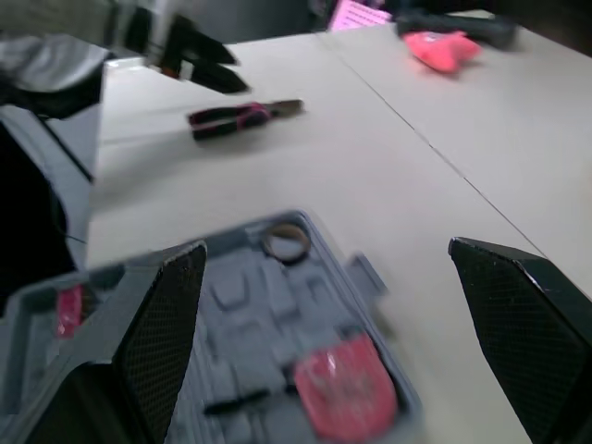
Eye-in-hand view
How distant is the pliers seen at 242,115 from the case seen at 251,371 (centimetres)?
32.7
